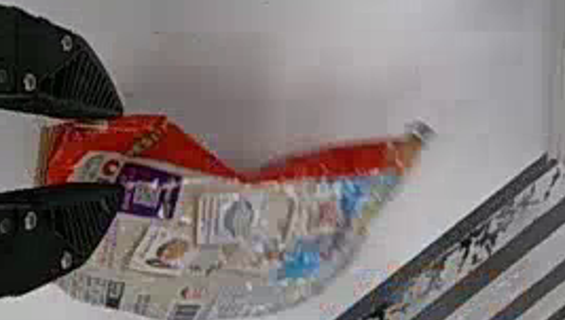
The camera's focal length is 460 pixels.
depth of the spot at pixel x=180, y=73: 0.275 m
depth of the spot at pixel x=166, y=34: 0.257 m
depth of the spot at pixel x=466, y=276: 2.628 m
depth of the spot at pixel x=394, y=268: 0.542 m
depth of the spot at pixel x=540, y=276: 3.244 m
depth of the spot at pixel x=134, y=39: 0.250 m
